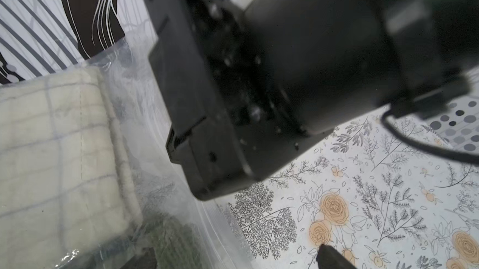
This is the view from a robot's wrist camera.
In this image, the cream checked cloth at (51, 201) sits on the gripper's left.
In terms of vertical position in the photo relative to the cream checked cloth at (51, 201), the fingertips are further down.
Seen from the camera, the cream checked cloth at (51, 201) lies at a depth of 16.4 cm.
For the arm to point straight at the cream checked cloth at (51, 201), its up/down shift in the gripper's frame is 2.4 cm down.
